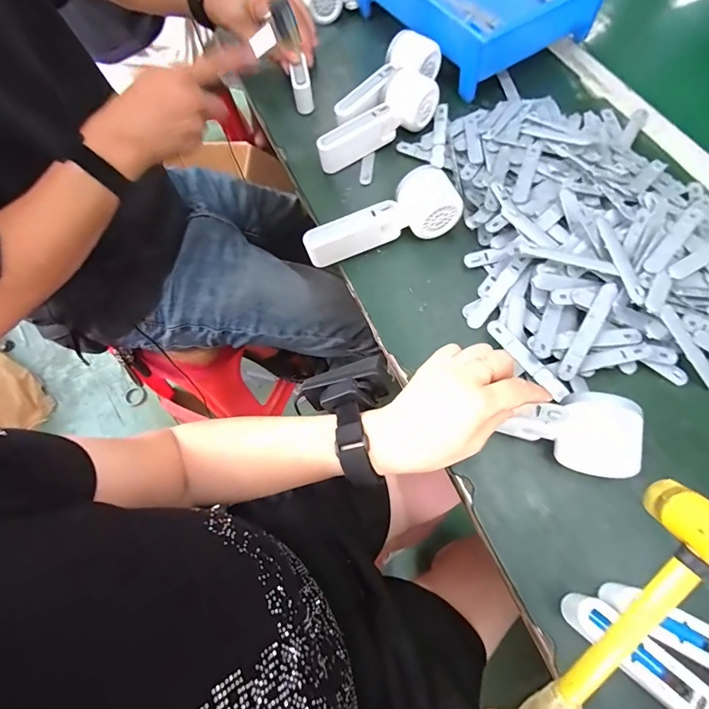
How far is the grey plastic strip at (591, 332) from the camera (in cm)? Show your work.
Opposite edges: (614, 283), (563, 380)
Real span ≈ 9.8 cm
Span in pixels = √((614 − 563)² + (380 − 283)²) = 110 px
Focal length ≈ 400 px
Distance = focal length × real span / span in pixels = 400 × 9.8 / 110 = 35.6 cm
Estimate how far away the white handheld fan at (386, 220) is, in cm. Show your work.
Opposite edges: (313, 264), (452, 183)
Real span ≈ 17.3 cm
Span in pixels = √((452 − 313)² + (264 − 183)²) = 161 px
Distance = focal length × real span / span in pixels = 400 × 17.3 / 161 = 43.0 cm
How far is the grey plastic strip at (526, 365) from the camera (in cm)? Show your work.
Opposite edges: (488, 323), (564, 398)
Real span ≈ 9.9 cm
Span in pixels = √((564 − 488)² + (398 − 323)²) = 107 px
Distance = focal length × real span / span in pixels = 400 × 9.9 / 107 = 37.0 cm
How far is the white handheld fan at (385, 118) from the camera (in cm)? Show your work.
Opposite edges: (325, 173), (431, 78)
Real span ≈ 17.5 cm
Span in pixels = √((431 − 325)² + (173 − 78)²) = 142 px
Distance = focal length × real span / span in pixels = 400 × 17.5 / 142 = 49.3 cm
